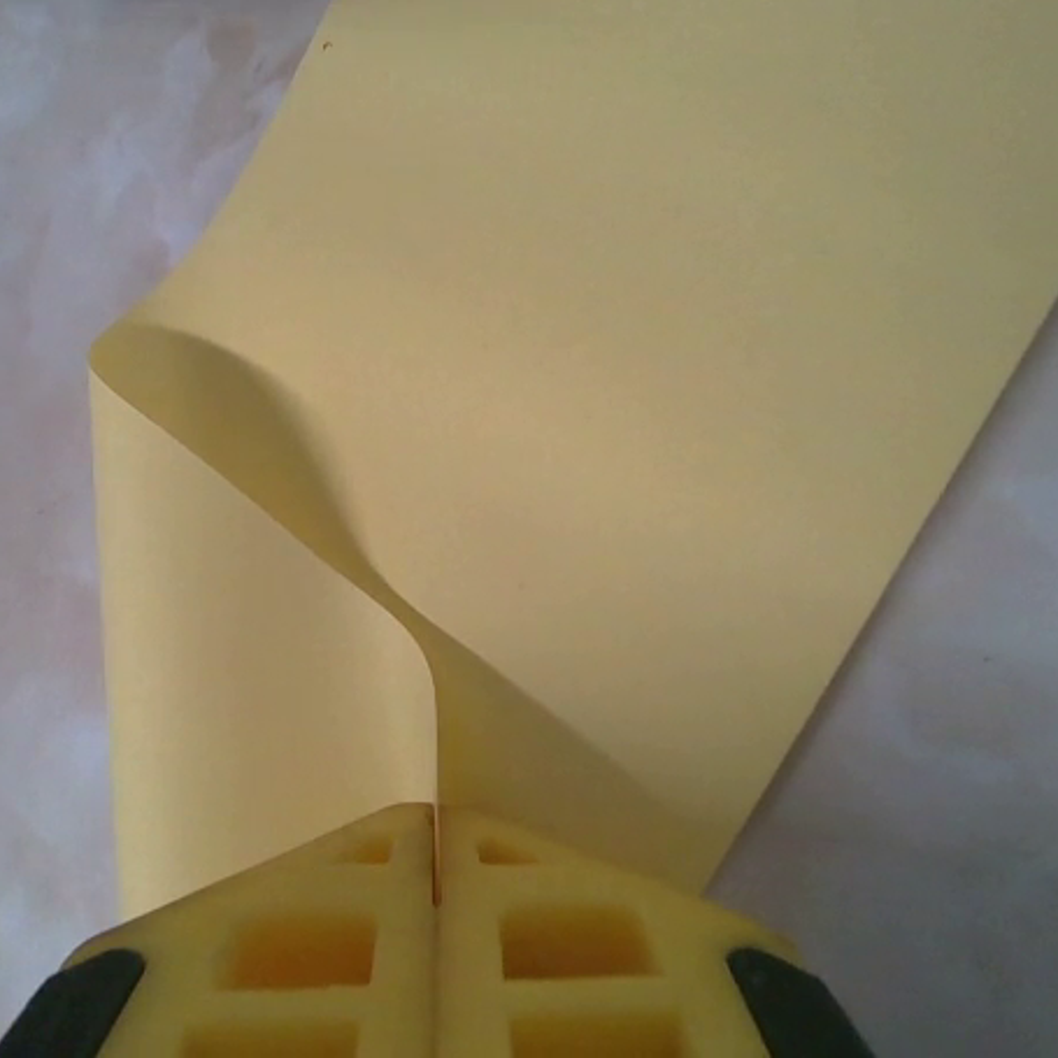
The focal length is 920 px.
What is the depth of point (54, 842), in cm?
12.0
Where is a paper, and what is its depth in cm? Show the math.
Position in the image: (615, 296)
Endpoints: (96, 427), (977, 427)
Apparent span = 977 - 96 = 881 px
True span ≈ 9.9 cm
Distance = focal length × true span / apparent span = 920 × 9.9 / 881 = 10.3 cm
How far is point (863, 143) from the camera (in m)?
0.092
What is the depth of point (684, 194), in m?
0.099
